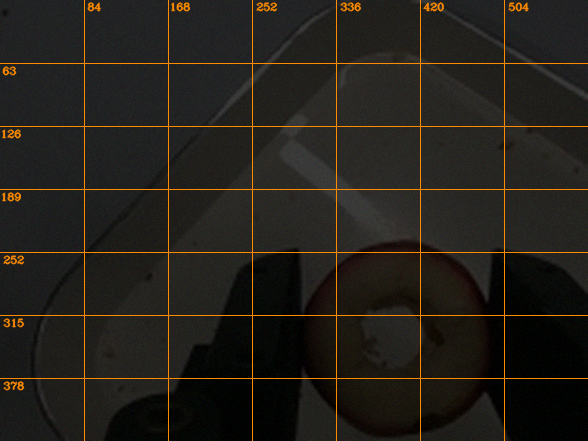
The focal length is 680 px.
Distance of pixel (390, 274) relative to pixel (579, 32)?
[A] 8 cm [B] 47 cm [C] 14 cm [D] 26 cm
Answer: [C]
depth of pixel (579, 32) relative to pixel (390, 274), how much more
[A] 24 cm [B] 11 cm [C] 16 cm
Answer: [B]
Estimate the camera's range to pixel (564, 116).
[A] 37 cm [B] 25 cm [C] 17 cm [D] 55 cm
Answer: [C]
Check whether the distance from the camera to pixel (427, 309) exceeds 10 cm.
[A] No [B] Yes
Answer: [A]
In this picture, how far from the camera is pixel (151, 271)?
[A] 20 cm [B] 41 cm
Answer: [A]
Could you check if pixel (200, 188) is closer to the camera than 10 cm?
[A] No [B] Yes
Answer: [A]
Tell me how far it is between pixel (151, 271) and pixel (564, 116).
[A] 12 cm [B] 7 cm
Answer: [A]
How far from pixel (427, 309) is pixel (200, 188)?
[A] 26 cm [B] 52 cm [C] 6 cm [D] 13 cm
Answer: [D]
